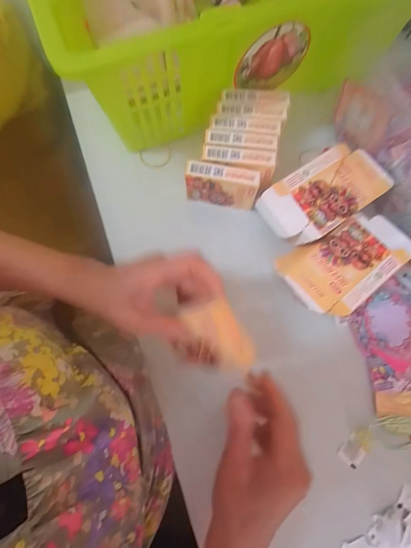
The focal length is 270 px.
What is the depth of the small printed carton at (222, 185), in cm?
34.7
